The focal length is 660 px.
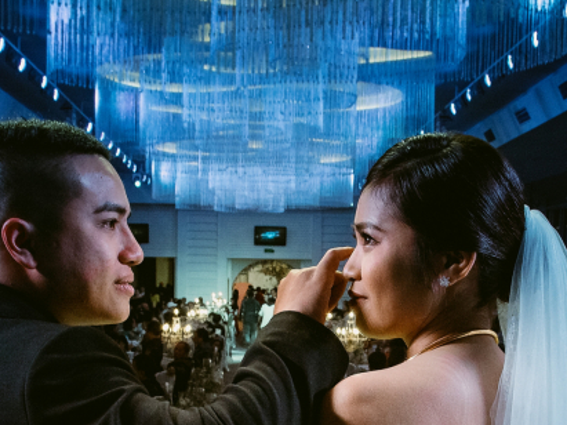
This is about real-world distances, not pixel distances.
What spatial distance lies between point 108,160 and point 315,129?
5.92 m

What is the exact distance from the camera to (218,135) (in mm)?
6904

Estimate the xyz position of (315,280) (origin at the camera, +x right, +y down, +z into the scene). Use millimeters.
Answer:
(55, 119, 1153)

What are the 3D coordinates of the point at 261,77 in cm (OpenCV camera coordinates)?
(-16, -99, 484)

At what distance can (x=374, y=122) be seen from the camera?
7.28 metres

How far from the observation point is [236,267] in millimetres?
22217

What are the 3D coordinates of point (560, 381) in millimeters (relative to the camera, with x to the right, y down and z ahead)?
(566, 345, 1372)

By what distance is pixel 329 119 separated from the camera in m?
6.96

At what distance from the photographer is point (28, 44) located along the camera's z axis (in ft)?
28.0

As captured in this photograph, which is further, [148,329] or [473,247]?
[148,329]

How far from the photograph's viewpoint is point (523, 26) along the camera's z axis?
4080mm

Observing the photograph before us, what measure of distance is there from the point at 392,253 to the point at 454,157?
20 centimetres

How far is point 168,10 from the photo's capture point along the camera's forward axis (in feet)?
12.6

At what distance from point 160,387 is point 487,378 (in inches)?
193

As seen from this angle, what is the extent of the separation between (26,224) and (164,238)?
20602 millimetres

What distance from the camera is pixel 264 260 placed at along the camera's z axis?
22.2m

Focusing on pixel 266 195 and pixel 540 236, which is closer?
pixel 540 236

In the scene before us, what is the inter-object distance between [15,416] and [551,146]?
1140cm

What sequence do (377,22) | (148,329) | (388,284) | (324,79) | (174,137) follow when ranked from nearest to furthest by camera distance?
1. (388,284)
2. (377,22)
3. (324,79)
4. (174,137)
5. (148,329)

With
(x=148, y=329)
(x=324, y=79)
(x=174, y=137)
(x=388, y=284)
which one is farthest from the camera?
(x=148, y=329)

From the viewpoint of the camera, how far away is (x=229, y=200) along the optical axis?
10.4 m

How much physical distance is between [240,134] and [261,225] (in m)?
14.9
